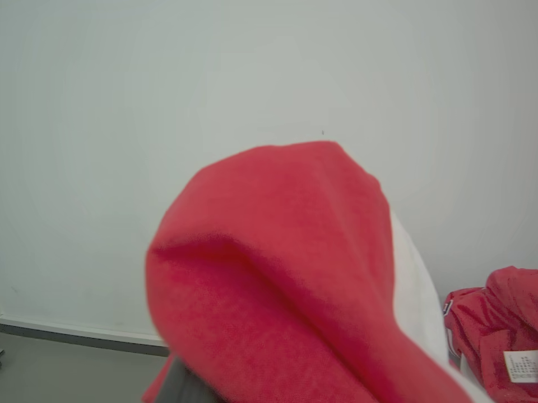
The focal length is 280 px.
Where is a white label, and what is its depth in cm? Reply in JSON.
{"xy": [525, 366], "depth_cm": 22.7}
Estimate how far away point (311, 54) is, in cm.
45.9
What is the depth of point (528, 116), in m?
0.43
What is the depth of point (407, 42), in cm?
42.7
